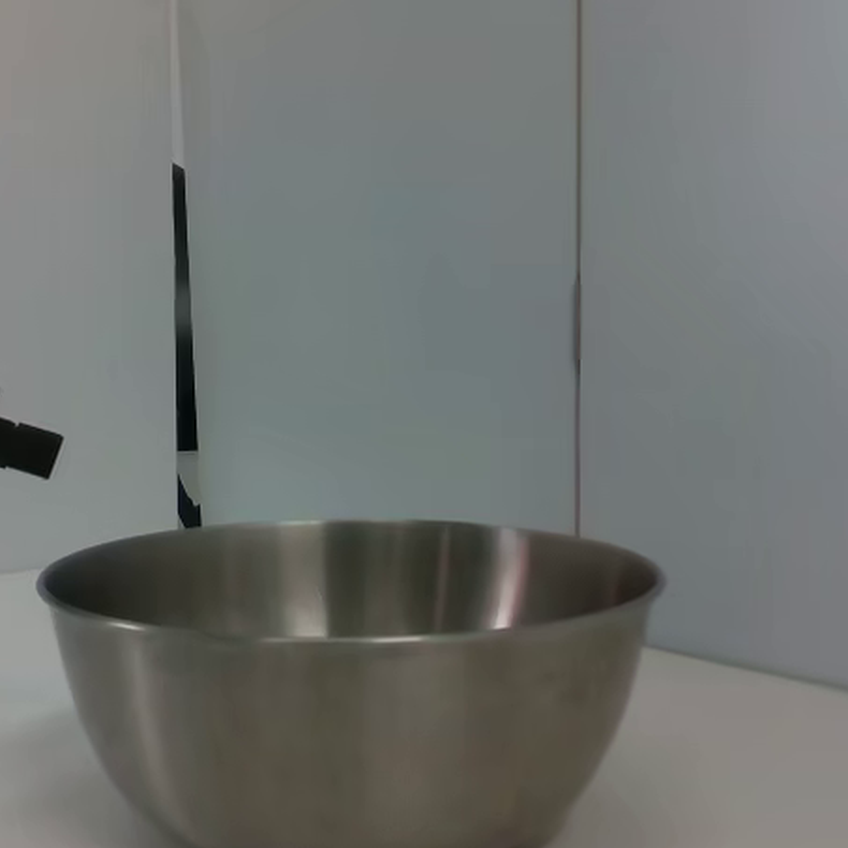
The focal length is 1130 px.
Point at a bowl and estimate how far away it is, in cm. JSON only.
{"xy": [352, 684], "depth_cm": 31.8}
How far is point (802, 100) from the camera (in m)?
0.546
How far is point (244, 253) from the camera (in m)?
0.898
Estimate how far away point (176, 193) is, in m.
0.963
